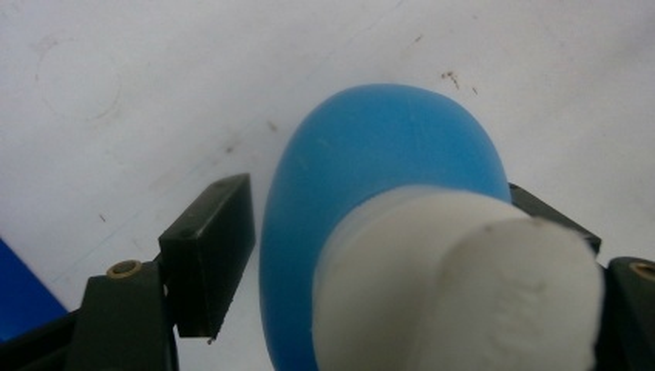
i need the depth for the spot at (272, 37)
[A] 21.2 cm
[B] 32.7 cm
[A] 21.2 cm
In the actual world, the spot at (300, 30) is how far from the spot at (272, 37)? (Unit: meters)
0.018 m.
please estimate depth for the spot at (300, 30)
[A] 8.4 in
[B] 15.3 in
[A] 8.4 in
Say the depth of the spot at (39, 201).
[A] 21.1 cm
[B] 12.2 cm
[A] 21.1 cm
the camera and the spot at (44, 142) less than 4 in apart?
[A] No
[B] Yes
[A] No
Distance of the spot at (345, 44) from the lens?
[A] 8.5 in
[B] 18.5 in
[A] 8.5 in
